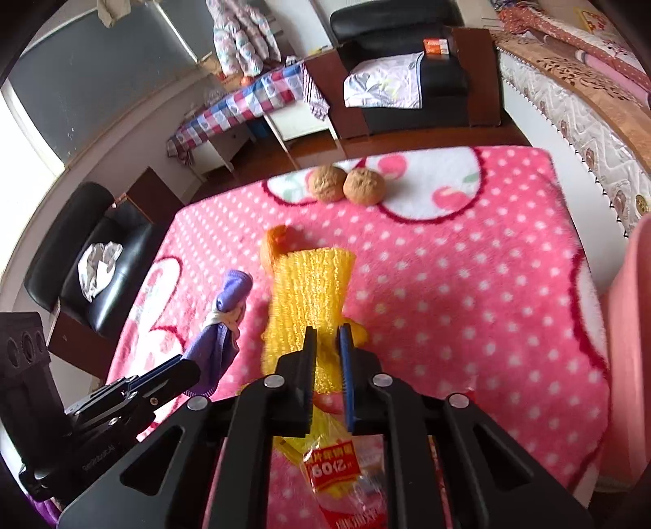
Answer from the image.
(1) Find the depth of the spot at x=292, y=436.
Solution: around 0.07 m
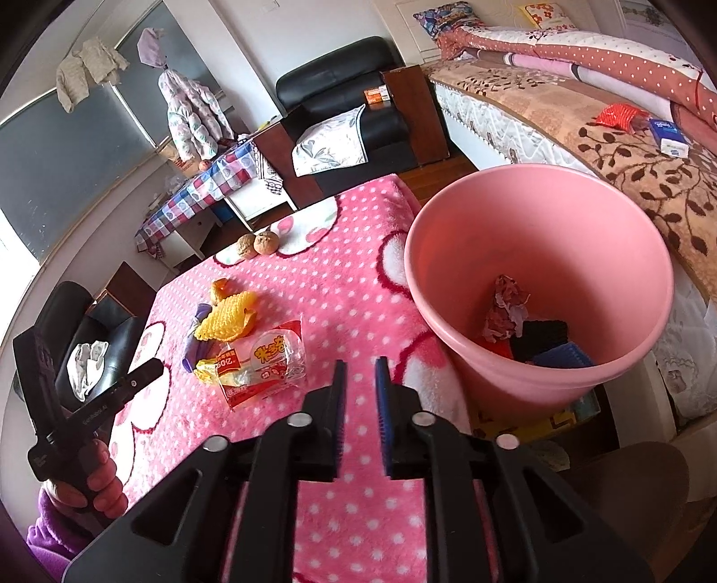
(2) Find the depth of the pink bin located at x=538, y=251.
Solution: around 0.28 m
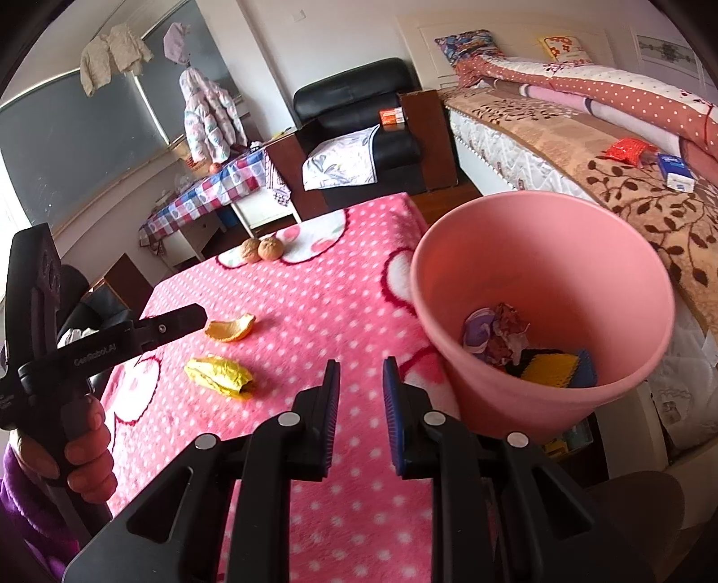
(3) Find the depth of the spot at x=314, y=402.
Solution: around 0.09 m
